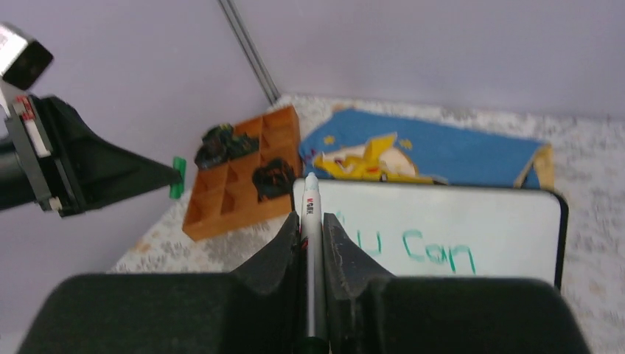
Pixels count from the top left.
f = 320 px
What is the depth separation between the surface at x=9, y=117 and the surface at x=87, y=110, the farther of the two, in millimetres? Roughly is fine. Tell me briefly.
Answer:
428 mm more distance.
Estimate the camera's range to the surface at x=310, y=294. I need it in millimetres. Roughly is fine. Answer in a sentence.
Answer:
I'd estimate 96 mm.
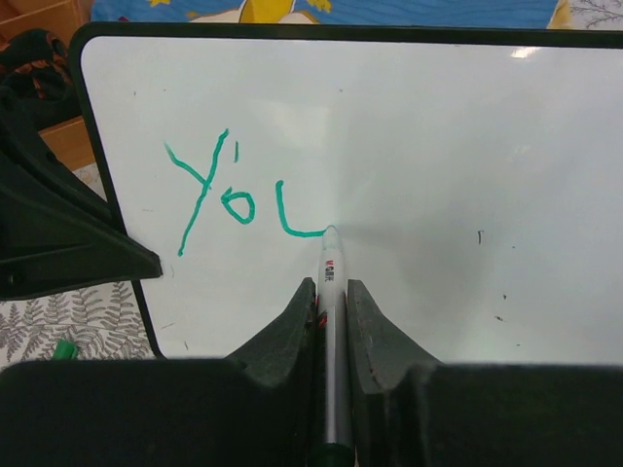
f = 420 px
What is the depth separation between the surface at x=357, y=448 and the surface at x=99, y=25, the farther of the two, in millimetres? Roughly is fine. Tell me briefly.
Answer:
107 mm more distance.
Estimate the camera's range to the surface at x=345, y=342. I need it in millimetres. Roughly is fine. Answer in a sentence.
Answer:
I'd estimate 108 mm.
